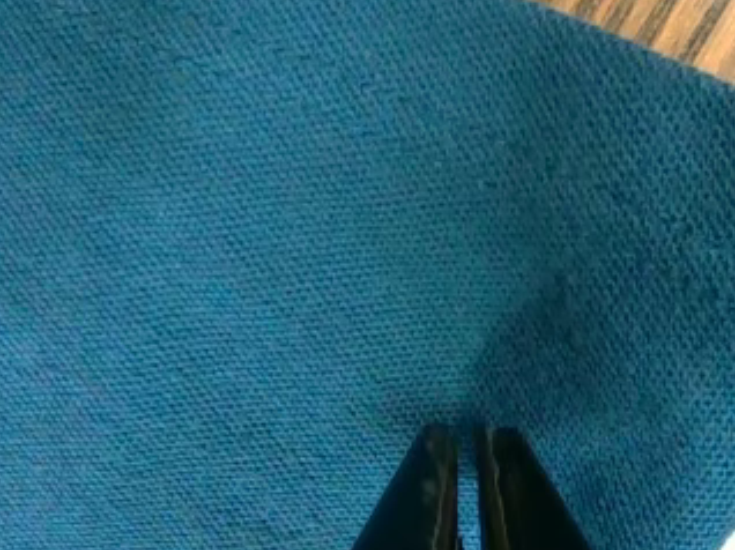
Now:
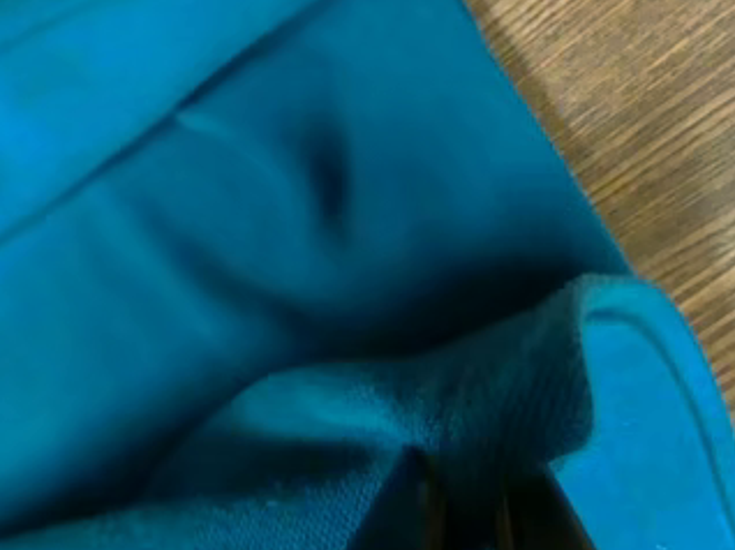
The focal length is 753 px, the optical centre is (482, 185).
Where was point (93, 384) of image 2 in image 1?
out of view
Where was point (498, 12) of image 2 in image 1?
out of view
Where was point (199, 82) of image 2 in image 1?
out of view
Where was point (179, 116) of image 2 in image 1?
out of view
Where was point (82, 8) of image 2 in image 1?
out of view
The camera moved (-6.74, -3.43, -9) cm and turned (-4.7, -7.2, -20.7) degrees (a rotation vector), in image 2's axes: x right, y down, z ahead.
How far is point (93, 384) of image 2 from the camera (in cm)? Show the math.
Match in image 1: out of view, so can't triangulate
Depth ≈ 24.2 cm
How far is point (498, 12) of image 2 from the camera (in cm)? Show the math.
Match in image 1: out of view, so can't triangulate
Depth ≈ 18.6 cm
